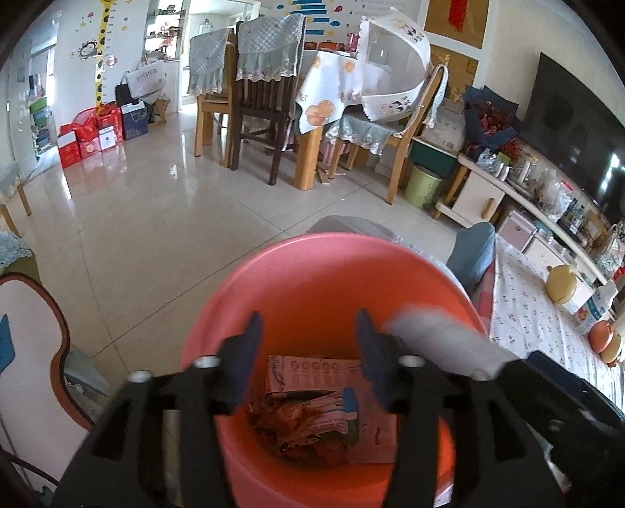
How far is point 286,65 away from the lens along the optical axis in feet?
2.52

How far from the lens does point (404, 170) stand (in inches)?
57.67

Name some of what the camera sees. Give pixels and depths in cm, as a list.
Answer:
- pink plastic bin [313,281]: 21.4 cm

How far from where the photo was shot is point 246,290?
168mm

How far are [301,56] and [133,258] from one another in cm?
110.6

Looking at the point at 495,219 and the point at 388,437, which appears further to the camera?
the point at 495,219

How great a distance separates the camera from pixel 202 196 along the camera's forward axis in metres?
1.16

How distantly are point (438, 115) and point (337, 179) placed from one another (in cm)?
80.5

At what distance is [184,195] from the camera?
1.15 meters

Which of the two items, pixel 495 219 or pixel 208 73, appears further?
pixel 495 219

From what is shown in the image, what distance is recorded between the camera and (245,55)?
2.754ft

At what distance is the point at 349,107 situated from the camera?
45.53 inches

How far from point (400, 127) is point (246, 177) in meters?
0.94

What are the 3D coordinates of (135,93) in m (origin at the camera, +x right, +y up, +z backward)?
(-1.890, 1.760, -1.629)

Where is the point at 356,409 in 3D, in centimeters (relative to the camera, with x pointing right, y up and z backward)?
(5.3, -17.1, -22.2)

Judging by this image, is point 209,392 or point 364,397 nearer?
point 209,392

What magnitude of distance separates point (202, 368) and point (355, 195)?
1402mm

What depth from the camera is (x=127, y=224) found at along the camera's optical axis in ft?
3.03
